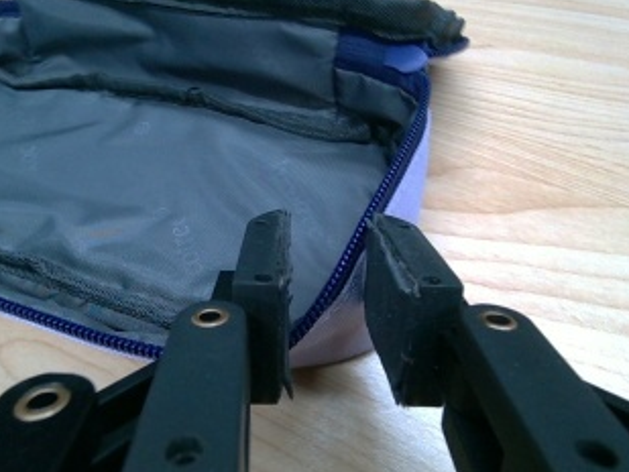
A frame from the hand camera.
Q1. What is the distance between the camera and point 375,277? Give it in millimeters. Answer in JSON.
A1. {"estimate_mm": 89}

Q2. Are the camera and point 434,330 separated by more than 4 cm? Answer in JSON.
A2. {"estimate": true}

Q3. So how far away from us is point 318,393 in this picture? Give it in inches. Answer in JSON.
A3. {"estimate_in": 4.7}

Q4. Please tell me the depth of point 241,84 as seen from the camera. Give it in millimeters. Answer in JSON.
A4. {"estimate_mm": 180}

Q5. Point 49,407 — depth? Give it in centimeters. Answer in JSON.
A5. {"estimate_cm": 5.4}

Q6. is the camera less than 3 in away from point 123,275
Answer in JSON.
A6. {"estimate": false}

